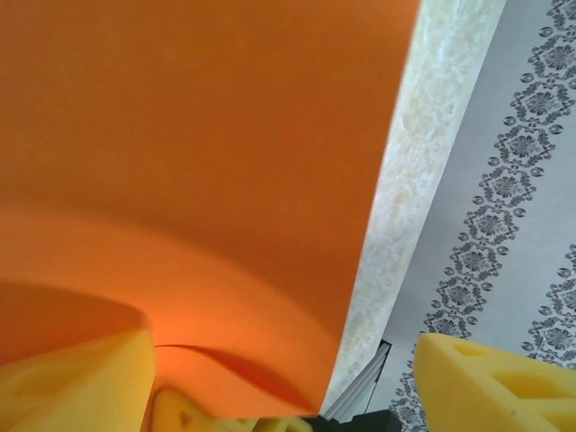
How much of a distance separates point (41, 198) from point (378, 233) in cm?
27.1

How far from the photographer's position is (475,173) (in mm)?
524

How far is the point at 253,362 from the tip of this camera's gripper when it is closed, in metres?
0.050

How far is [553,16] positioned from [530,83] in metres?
0.083

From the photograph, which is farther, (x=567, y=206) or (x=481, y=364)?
(x=567, y=206)

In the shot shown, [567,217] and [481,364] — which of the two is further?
[567,217]

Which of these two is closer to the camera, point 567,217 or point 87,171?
point 87,171

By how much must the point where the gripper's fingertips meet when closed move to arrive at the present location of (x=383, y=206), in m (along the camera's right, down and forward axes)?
(0.085, -0.045, 0.204)

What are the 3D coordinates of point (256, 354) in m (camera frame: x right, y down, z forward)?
(-0.010, 0.053, 0.139)

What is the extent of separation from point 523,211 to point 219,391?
528 mm

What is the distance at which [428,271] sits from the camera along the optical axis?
1.877ft

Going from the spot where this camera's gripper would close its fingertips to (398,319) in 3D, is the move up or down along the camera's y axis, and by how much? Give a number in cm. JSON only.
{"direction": "down", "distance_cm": 13.9}

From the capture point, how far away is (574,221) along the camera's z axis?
47.0 cm

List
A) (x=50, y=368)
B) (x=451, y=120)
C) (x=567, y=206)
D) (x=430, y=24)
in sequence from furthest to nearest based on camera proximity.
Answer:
(x=567, y=206) → (x=451, y=120) → (x=430, y=24) → (x=50, y=368)

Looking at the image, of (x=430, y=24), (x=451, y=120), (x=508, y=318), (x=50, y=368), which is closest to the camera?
(x=50, y=368)

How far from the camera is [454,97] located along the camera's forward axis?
0.365m

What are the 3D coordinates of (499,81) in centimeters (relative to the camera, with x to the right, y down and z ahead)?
(30.8, -19.5, 49.7)

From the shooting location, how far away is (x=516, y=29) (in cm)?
48.1

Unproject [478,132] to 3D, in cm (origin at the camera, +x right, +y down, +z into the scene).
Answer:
(28.9, -12.7, 51.7)

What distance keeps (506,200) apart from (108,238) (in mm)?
555

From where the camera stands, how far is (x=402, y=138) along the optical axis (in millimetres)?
275

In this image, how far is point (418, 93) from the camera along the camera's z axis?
267 mm

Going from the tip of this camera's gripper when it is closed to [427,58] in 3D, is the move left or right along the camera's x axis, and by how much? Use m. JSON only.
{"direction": "right", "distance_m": 0.106}

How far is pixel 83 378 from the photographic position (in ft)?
0.217

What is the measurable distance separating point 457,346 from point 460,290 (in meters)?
0.532

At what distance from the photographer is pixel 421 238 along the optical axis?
57.2 centimetres
